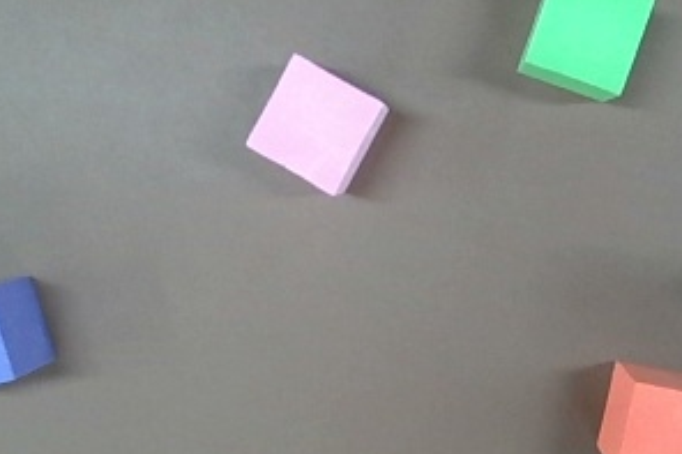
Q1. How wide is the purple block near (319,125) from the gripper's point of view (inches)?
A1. 2.5 inches

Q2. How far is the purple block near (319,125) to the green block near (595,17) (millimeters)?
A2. 173 millimeters

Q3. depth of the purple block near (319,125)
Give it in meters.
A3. 0.525 meters

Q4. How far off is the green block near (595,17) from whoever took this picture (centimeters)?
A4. 51.7 centimeters

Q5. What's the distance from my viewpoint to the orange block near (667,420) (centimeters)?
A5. 54.1 centimeters

